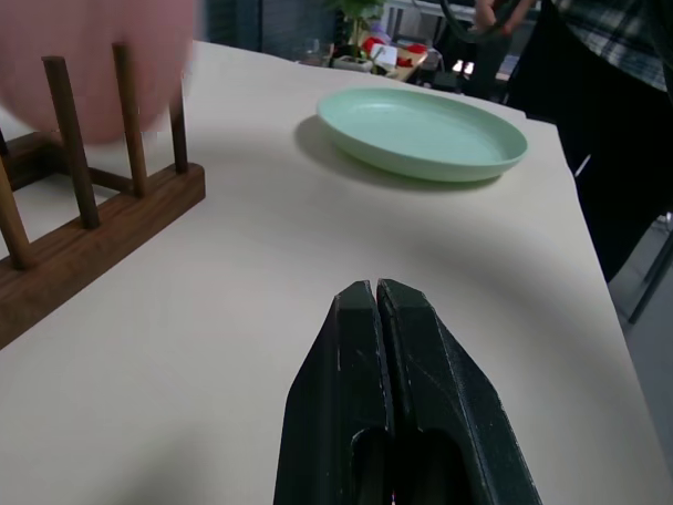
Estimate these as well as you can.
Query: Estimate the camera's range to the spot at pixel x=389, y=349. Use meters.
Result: Roughly 0.073 meters from the viewpoint.
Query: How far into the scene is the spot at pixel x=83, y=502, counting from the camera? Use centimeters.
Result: Depth: 13.2 centimeters.
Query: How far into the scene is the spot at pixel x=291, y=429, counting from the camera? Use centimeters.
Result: 6.3 centimeters, roughly.
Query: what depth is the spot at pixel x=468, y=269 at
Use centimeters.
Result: Roughly 26.7 centimeters from the viewpoint.
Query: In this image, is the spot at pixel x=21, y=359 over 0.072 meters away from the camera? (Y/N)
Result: Y.
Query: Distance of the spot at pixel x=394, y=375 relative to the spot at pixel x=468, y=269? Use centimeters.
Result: Estimated: 21.2 centimeters.
